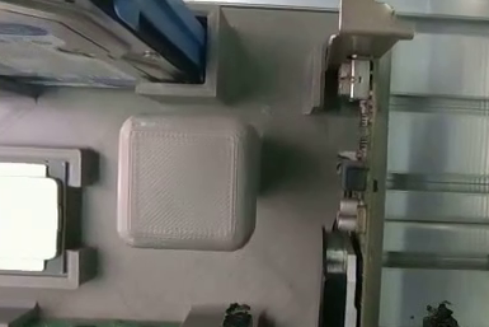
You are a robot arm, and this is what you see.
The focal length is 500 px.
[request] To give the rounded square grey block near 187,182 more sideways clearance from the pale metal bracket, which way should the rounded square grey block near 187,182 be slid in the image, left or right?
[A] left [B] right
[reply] [A]
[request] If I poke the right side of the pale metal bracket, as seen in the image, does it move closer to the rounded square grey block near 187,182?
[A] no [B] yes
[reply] [B]
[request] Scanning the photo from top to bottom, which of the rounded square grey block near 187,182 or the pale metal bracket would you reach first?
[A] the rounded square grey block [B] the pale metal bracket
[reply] [B]
